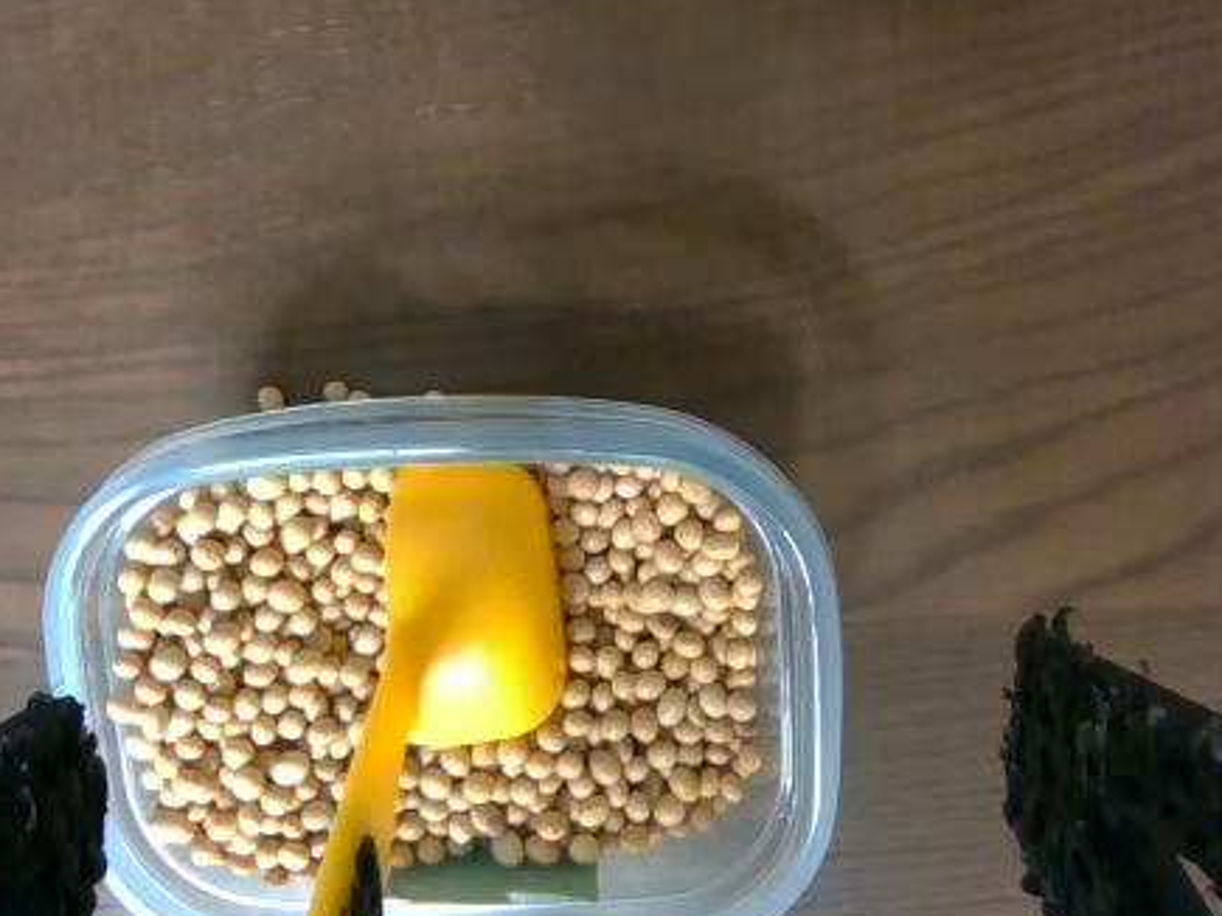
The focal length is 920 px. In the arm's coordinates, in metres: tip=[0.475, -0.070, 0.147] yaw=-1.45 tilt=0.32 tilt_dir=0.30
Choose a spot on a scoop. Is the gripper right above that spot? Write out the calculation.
Scoop: pixel (476, 633)
Where the gripper would land: (549, 529)
Offset right in the picture ≈ -0.014 m
Offset up in the picture ≈ -0.017 m
Picture right, in the arm's axes = (cos(yaw), sin(yaw)) = (cos(-1.45), sin(-1.45)) = (0.121, -0.993)
Picture up, in the arm's axes = (-sin(yaw), cos(yaw)) = (0.993, 0.121)
Move = offset right × picture right + offset up × picture up = -0.014 × (0.121, -0.993) + (-0.017) × (0.993, 0.121) = (-0.019, 0.012) m
Target = tip + move = (0.475, -0.070) + (-0.019, 0.012) = (0.456, -0.058) m
Length of the move = √((-0.019)² + 0.012²) = 0.022 m
Lined up (within 0.02 m)? 0.022 ≥ 0.02, so no
